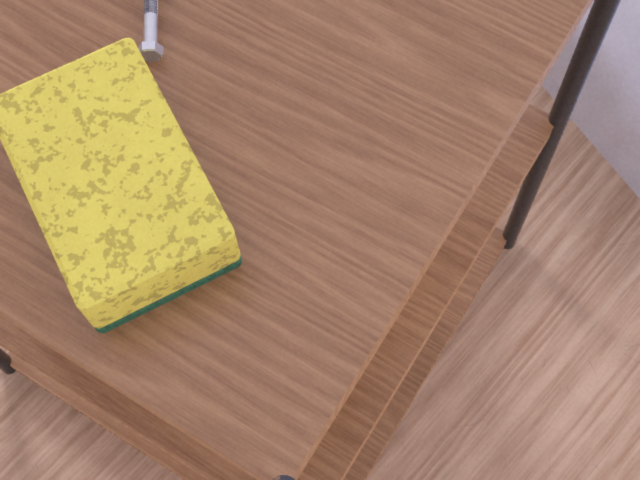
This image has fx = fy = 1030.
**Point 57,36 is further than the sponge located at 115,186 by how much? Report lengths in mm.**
63 mm

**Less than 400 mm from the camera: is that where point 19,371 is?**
no

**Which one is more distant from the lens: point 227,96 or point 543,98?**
point 543,98

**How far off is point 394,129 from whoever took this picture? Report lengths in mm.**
420 mm

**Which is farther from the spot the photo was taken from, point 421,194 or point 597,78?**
point 597,78

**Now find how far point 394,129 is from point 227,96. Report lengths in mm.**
71 mm

